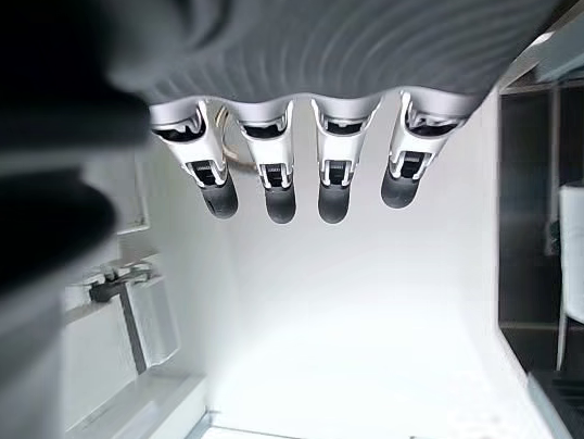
1. Along the viewing direction, how far away is the spot at (350, 11)?
I'd estimate 53 mm.
2. Compute the depth of the spot at (287, 103) in camera coordinates.
It's roughly 90 mm from the lens.
3. Assess if the spot at (34, 409) is at a larger distance from the camera than the spot at (224, 193). Reply YES or NO.
NO.
4. Camera distance of the spot at (24, 185)?
I'd say 51 mm.
5. Distance between the spot at (287, 103) and the spot at (34, 409) please
I get 82 mm.
6. Need the closer of the spot at (396, 160) and the spot at (350, 59) to the camera.
The spot at (350, 59).
7. How far does the spot at (350, 59) sit from the spot at (350, 11)?
About 8 mm.
